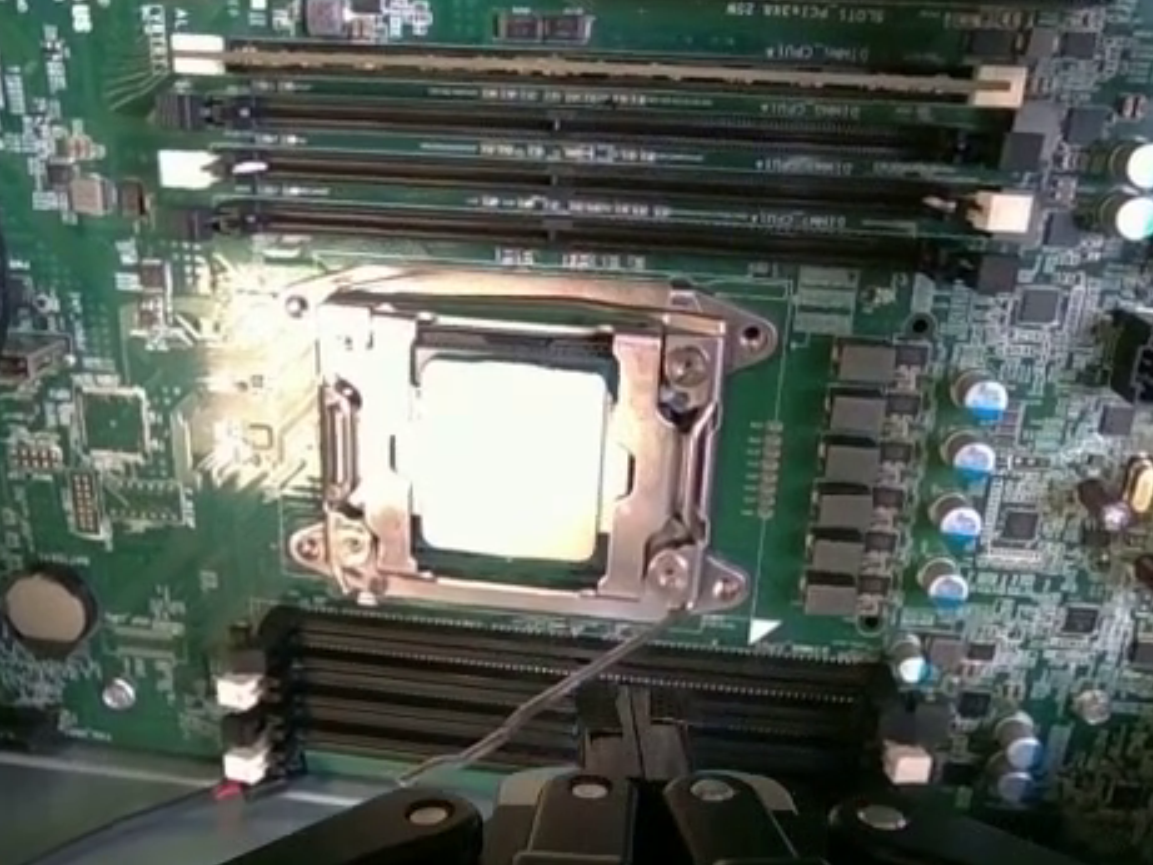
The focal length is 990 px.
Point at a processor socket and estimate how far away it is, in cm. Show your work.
Position in the image: (521, 421)
Opposite edges: (320, 432), (712, 455)
Apparent size = √((712 - 320)² + (455 - 432)²) = 393 px
Real size ≈ 8.3 cm
Depth = focal length · real size / apparent size = 990 · 8.3 / 393 = 20.9 cm
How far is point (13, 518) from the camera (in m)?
0.23
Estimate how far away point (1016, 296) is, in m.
0.19
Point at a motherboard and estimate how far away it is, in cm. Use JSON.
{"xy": [839, 191], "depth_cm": 18.3}
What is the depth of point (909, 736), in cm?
20.2
